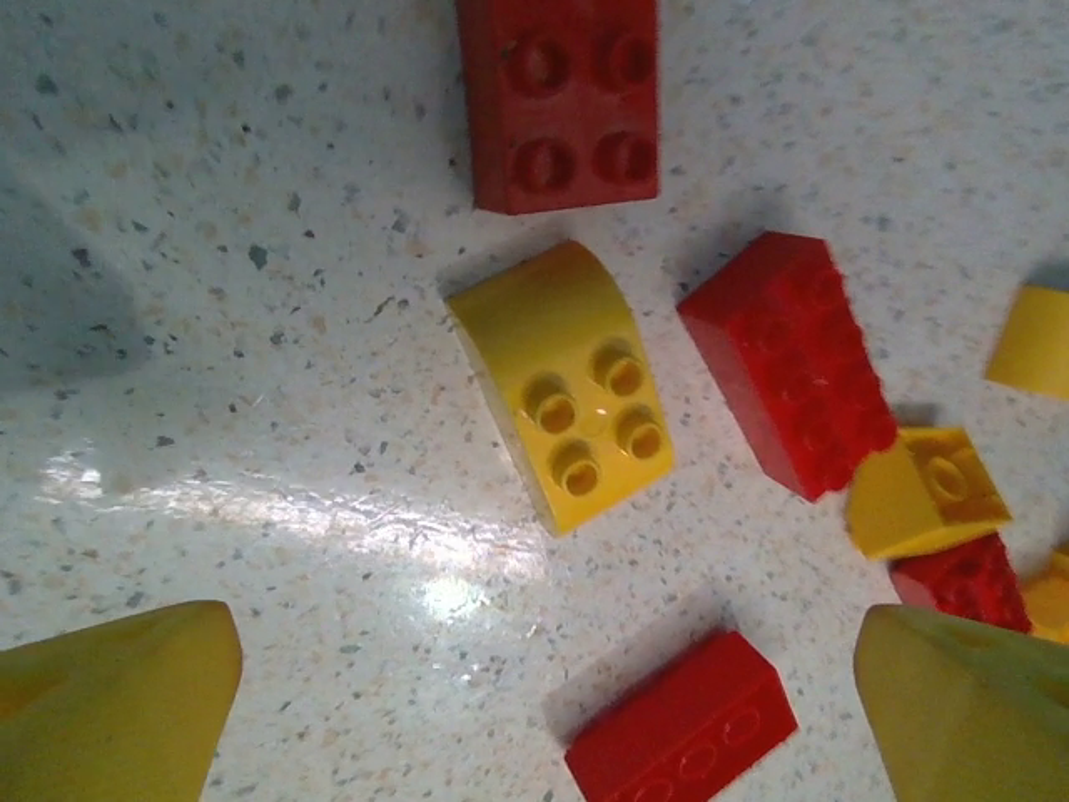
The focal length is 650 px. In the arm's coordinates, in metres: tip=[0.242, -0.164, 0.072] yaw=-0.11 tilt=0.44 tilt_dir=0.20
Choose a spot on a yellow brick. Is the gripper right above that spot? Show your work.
Yellow brick: pixel (568, 401)
Spot straight below the gripper: (431, 469)
Offset right in the picture ≈ 0.022 m
Offset up in the picture ≈ 0.020 m
Picture right, in the arm's axes = (cos(yaw), sin(yaw)) = (cos(-0.11), sin(-0.11)) = (0.994, -0.110)
Picture up, in the arm's axes = (-sin(yaw), cos(yaw)) = (0.110, 0.994)
Move = offset right × picture right + offset up × picture up = 0.022 × (0.994, -0.110) + 0.020 × (0.110, 0.994) = (0.024, 0.017) m
Target = tip + move = (0.242, -0.164) + (0.024, 0.017) = (0.266, -0.147) m
Distance to move = √(0.024² + 0.017²) = 0.029 m
Lined up (within 0.02 m)? 0.029 ≥ 0.02, so no
